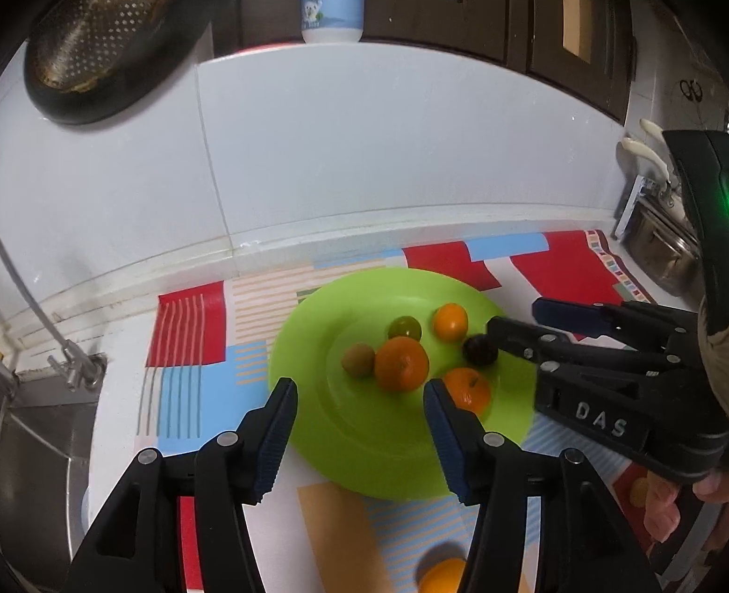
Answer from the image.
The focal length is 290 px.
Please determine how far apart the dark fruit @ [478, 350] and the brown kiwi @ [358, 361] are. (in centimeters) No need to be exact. The real-world distance between the dark fruit @ [478, 350] and the brown kiwi @ [358, 361] is approximately 10 cm.
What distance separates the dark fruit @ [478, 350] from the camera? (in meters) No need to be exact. Seen from the camera, the dark fruit @ [478, 350] lies at a depth of 0.21 m.
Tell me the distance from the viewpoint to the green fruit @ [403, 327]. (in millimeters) The green fruit @ [403, 327] is at a depth of 234 mm.
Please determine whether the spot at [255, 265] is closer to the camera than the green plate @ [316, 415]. No
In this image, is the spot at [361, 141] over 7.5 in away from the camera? Yes
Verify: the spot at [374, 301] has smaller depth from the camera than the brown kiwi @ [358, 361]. No
